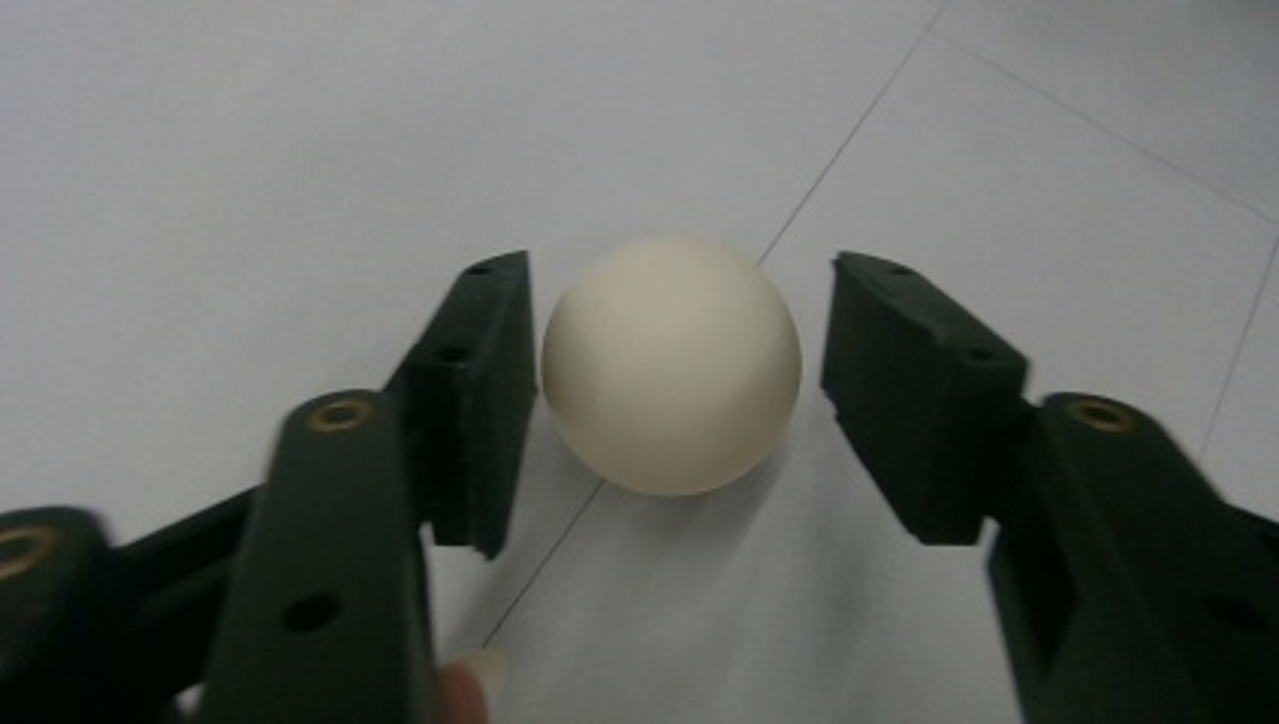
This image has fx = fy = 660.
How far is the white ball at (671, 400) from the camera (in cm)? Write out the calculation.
True size ≈ 3.6 cm
Endpoints: (671, 239), (671, 493)
Size in pixels = 493 - 239 = 254 px
Distance = focal length · true size / size in pixels = 660 · 3.6 / 254 = 9.4 cm
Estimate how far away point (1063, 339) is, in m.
0.133
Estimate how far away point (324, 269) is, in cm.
12.5
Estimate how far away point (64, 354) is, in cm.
11.6
